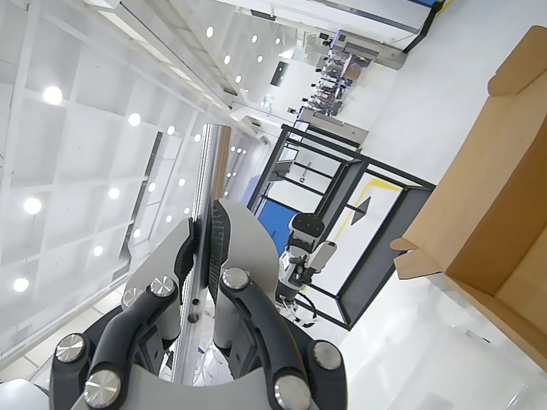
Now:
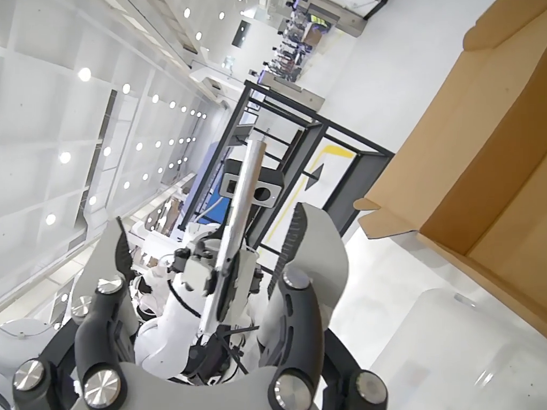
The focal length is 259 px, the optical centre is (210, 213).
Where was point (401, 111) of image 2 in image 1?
[445, 142]
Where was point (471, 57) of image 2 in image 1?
[497, 102]
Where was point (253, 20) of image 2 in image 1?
[291, 60]
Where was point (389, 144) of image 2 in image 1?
[434, 175]
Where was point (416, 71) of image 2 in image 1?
[457, 101]
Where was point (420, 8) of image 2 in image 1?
[457, 39]
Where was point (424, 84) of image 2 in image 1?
[466, 114]
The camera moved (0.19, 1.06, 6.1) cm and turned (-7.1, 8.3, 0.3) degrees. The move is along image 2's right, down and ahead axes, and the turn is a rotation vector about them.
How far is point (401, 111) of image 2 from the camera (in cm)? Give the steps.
In image 1: (445, 142)
Lens distortion: too large to triangulate
Depth by eye ≈ 188.5 cm
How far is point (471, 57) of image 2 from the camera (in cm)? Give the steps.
In image 1: (497, 102)
Lens distortion: too large to triangulate
Depth by eye ≈ 39.8 cm
